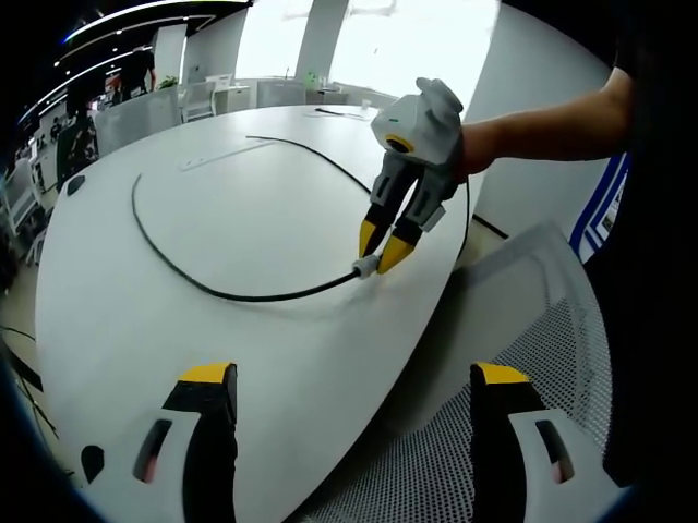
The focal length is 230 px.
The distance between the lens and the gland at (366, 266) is 25.2 cm.
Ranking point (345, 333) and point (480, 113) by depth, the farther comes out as point (480, 113).
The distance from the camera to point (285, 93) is 156.4 cm.
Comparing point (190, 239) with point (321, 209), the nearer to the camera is point (190, 239).
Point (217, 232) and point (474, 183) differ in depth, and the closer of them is point (217, 232).
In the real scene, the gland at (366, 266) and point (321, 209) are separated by 17.7 cm, point to point.
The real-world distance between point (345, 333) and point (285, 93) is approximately 214.8 cm.
